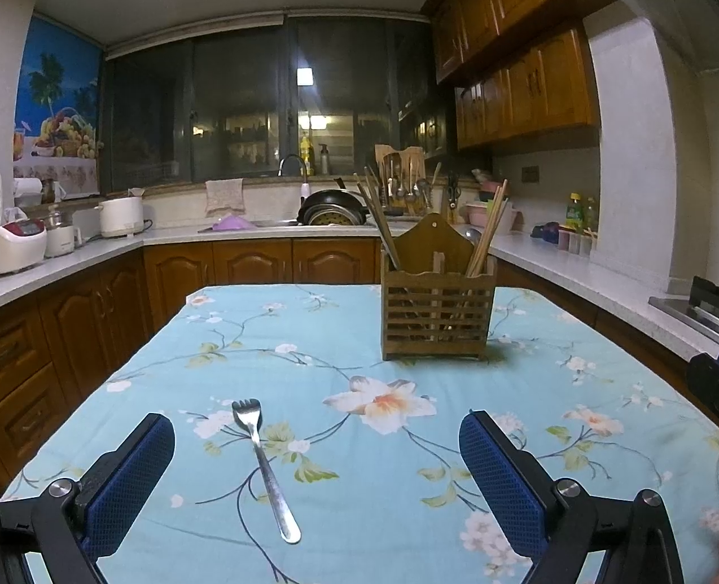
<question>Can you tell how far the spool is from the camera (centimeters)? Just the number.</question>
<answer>Not in frame</answer>
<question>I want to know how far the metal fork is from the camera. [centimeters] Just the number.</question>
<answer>24.6</answer>
